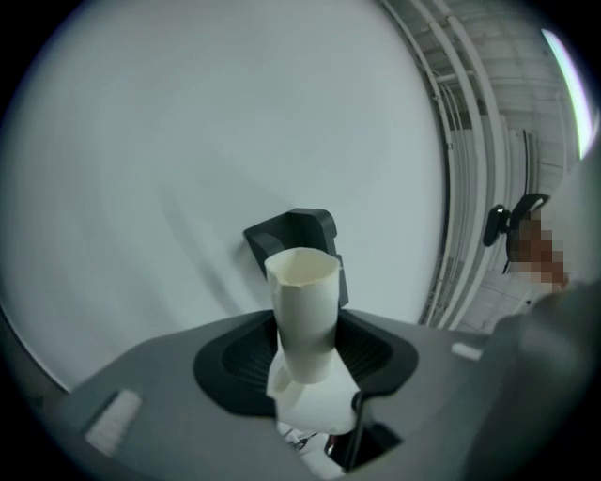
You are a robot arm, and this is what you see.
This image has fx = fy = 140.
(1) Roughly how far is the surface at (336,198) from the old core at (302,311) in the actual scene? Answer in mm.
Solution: Measured in 3D, the distance from the surface at (336,198) to the old core at (302,311) is 240 millimetres.
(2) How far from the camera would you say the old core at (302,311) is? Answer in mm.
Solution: From the viewpoint of this photo, the old core at (302,311) is 68 millimetres away.
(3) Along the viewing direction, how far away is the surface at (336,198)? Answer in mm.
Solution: Seen from the camera, the surface at (336,198) lies at a depth of 267 millimetres.
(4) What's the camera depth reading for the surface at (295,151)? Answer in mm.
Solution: Measured from the camera, the surface at (295,151) is 209 millimetres away.
